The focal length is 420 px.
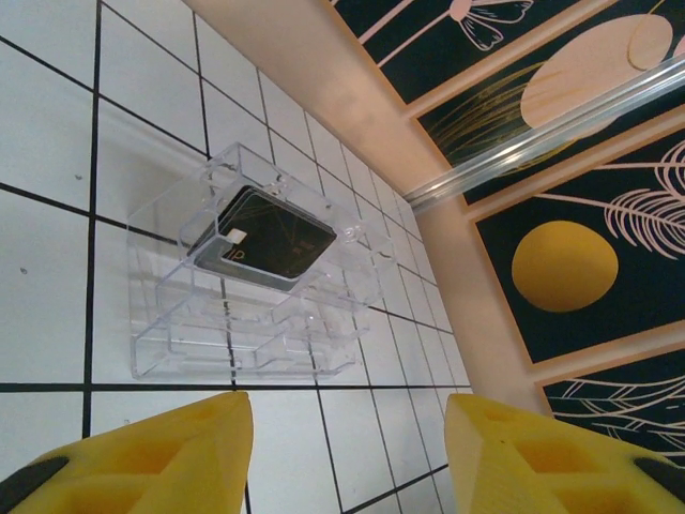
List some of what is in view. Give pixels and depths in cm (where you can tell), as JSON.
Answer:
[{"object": "clear plastic tray", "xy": [171, 352]}, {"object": "dark flat rectangle", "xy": [265, 246], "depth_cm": 25.6}]

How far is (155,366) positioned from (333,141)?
19.58 inches

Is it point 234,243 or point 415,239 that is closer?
point 234,243

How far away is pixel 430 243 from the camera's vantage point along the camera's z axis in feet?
3.082

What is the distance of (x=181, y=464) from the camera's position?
0.206 ft

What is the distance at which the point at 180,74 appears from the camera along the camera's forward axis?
381mm

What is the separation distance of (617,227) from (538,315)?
211 millimetres

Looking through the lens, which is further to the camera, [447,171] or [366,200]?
[447,171]

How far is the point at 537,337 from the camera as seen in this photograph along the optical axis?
782mm

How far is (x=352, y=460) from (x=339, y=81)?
1.676ft

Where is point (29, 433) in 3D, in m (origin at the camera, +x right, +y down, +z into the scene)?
(-0.133, 0.074, 0.179)

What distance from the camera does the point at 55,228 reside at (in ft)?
0.737

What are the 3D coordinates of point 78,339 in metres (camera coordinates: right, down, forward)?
(-0.132, 0.041, 0.212)

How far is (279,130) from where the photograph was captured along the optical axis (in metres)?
0.515

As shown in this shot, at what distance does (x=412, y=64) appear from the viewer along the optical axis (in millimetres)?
636

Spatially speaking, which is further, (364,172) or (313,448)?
(364,172)

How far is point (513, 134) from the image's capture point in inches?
33.63

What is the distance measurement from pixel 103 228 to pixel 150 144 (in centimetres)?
9.2
